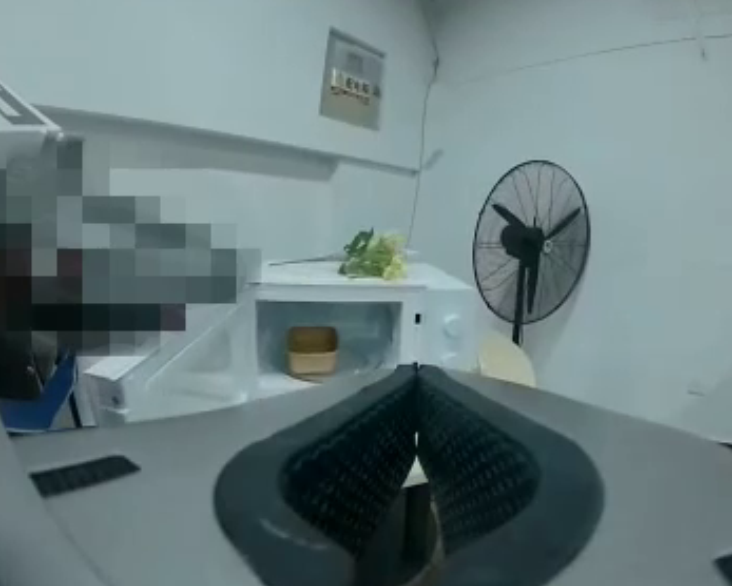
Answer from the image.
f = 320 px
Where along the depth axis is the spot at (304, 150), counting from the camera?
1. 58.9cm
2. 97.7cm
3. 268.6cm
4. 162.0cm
4. 162.0cm
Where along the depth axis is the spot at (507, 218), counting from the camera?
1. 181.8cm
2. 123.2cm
2. 123.2cm
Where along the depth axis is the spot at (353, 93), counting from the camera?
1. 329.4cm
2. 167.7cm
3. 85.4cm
2. 167.7cm
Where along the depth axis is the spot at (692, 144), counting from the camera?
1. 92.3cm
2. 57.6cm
1. 92.3cm
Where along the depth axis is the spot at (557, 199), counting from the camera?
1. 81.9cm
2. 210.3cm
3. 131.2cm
3. 131.2cm
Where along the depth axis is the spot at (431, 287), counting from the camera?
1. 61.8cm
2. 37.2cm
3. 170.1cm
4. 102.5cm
1. 61.8cm
